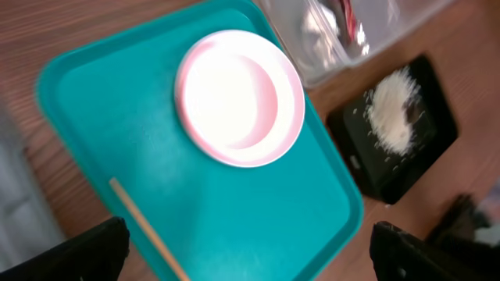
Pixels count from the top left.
With respect to the fingers, the thin wooden stick is located on the left.
The depth of the thin wooden stick is 30 centimetres.
In the wrist camera image, the vertical offset of the thin wooden stick from the gripper's pointing line is 16 centimetres down.
